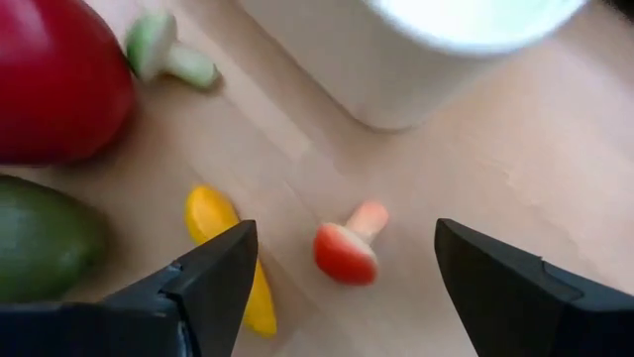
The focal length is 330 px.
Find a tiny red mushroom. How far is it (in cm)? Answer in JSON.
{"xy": [344, 254], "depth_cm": 11.9}
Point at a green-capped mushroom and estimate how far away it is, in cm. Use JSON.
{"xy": [157, 55], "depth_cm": 12.8}
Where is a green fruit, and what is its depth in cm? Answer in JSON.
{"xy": [53, 229], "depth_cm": 10.5}
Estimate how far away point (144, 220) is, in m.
0.141
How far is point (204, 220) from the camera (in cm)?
12.6
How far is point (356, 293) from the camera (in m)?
0.134
